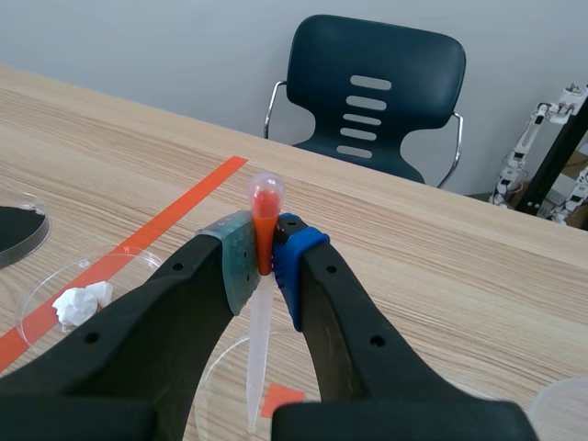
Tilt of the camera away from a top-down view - 52 degrees
